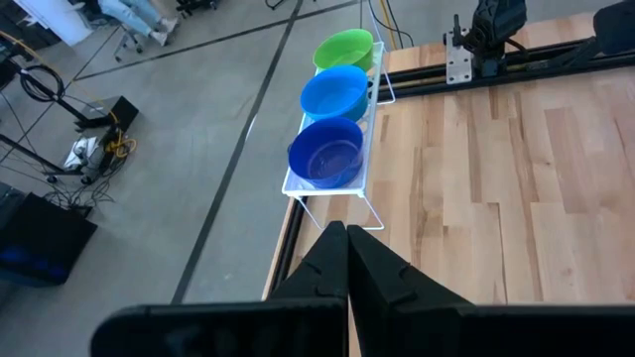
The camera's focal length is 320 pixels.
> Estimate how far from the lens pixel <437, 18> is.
224.7 cm
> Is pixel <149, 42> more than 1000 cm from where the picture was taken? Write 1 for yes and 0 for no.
0
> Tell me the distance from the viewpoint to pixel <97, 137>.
289.4 cm
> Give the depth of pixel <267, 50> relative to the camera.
292.4 cm
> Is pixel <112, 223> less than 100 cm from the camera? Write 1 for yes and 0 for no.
0
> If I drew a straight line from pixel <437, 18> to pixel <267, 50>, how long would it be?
147.1 cm
